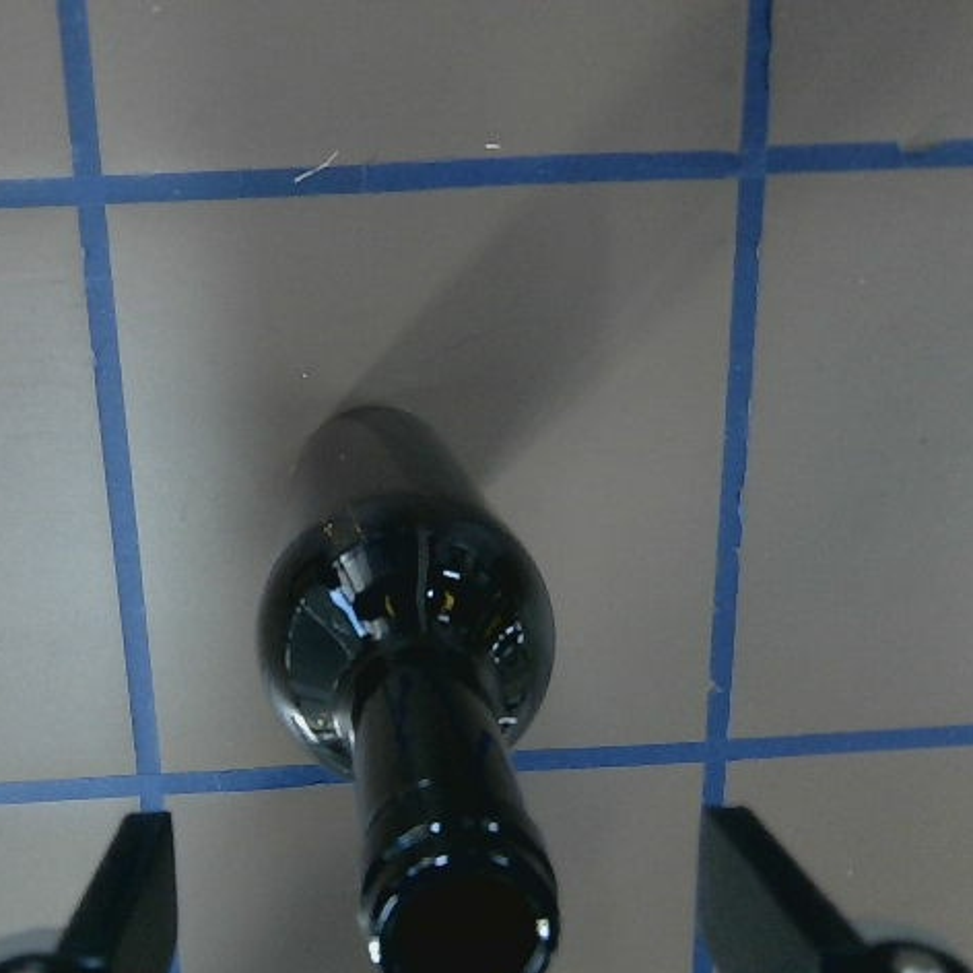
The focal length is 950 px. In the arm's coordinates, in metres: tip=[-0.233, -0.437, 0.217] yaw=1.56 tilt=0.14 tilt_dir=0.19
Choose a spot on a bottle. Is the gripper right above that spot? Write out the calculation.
Bottle: pixel (405, 609)
Spot straight below the gripper: (432, 840)
Gap right in the image: about 0.000 m
Gap up in the image: about 0.022 m
Image right, in the arm's axes = (cos(yaw), sin(yaw)) = (cos(1.56), sin(1.56)) = (0.011, 1.000)
Image up, in the arm's axes = (-sin(yaw), cos(yaw)) = (-1.000, 0.011)
Move = gap right * image right + gap up * image up = 0.000 * (0.011, 1.000) + 0.022 * (-1.000, 0.011) = (-0.022, 0.000) m
Target = tip + move = (-0.233, -0.437) + (-0.022, 0.000) = (-0.255, -0.437) m
Length of the move = sqrt((-0.022)^2 + 0.000^2) = 0.022 m
Lined up (within 0.02 m)? 0.022 >= 0.02, so no
